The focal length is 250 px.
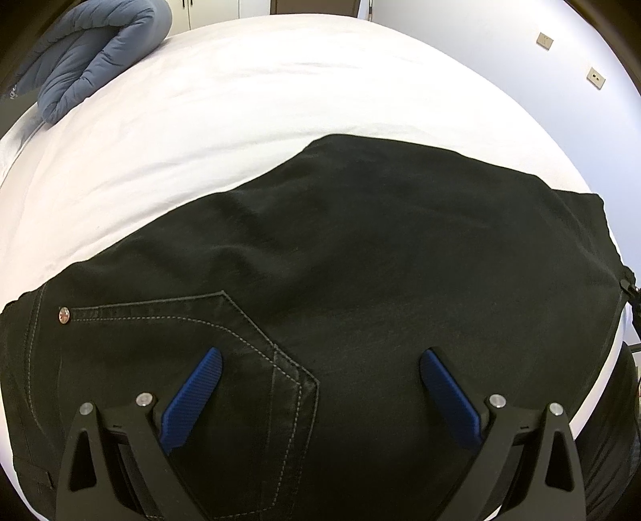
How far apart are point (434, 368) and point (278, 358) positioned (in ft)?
0.26

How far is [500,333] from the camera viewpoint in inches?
4.90

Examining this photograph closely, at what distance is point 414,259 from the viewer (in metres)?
0.14

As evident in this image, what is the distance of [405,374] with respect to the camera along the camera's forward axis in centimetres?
11.5

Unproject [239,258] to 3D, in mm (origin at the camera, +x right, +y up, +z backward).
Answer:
(-48, 10, -141)

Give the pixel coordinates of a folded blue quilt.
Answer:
(92, 52)

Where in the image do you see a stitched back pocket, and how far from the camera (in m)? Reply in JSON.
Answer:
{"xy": [224, 341], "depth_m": 0.125}

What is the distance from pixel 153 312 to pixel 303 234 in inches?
4.29

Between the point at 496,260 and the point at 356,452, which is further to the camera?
the point at 496,260

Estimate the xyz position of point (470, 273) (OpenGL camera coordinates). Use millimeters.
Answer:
(97, 1, -139)

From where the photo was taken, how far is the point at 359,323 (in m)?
0.13

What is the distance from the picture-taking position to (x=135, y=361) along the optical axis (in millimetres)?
113

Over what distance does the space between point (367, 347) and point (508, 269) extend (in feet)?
0.40

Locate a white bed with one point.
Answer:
(281, 92)

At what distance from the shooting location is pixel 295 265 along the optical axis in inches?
5.37

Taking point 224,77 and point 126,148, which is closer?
point 126,148

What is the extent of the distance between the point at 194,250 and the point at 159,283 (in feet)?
0.11

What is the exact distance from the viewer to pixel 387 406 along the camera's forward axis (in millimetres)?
108

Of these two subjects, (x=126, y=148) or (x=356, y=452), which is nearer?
(x=356, y=452)

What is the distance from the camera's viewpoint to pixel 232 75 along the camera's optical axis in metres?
0.22
